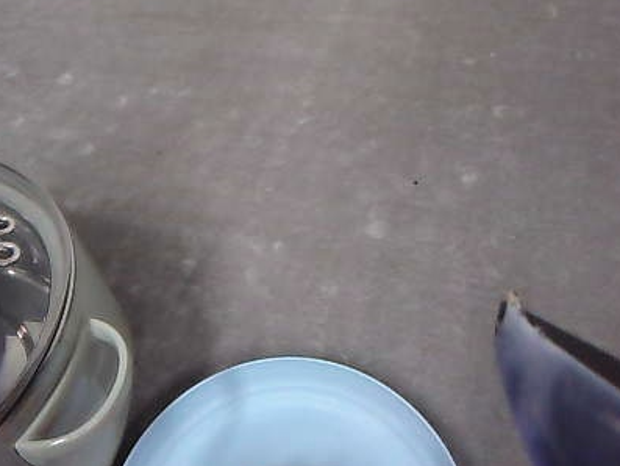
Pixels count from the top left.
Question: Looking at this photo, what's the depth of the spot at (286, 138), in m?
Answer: 0.609

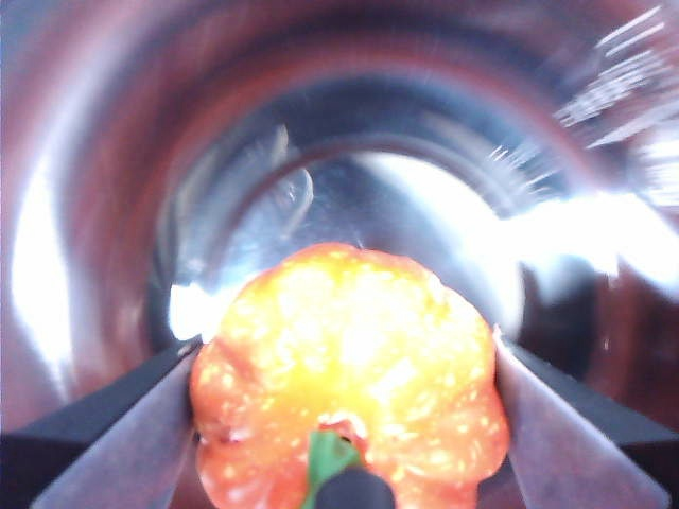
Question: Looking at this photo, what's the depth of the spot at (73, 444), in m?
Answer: 0.064

